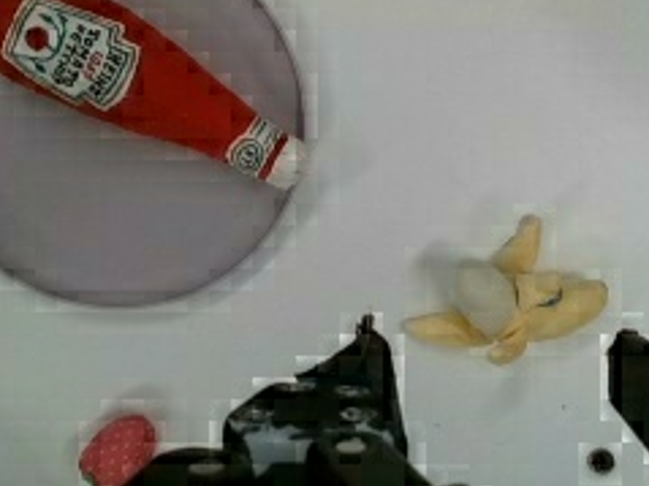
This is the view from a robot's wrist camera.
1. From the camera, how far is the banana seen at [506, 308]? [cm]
Close to 56.7 cm.
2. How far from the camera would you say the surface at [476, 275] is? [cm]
It's 57.2 cm away.
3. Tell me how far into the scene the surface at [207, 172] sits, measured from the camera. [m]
Somewhere near 0.587 m.
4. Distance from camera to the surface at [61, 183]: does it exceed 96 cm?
no
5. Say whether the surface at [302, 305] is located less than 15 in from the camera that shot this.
no
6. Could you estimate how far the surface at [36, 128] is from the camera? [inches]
Close to 23.0 in.
